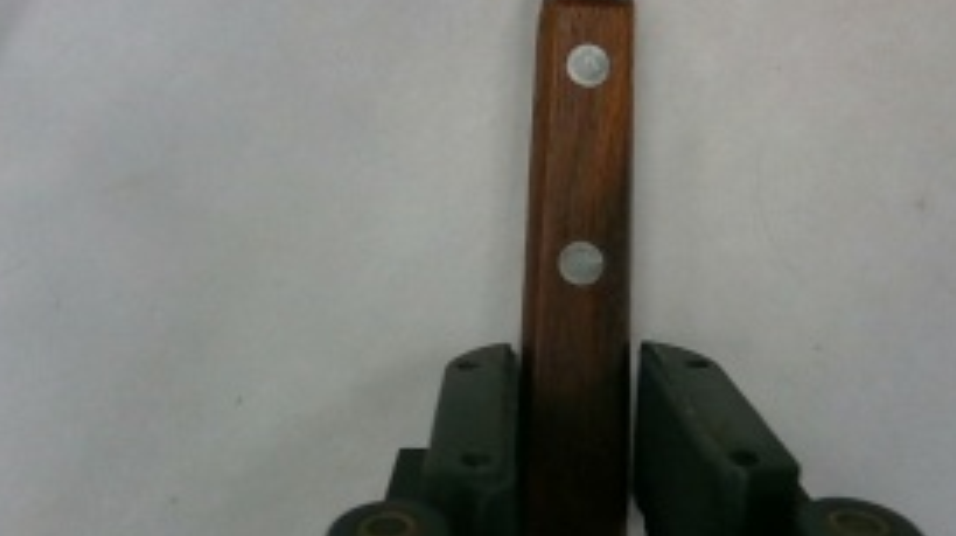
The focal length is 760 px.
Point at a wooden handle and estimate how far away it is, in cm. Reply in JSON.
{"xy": [572, 362], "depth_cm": 9.1}
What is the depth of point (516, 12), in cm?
11.2
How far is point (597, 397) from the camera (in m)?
0.091
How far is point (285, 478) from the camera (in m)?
0.110
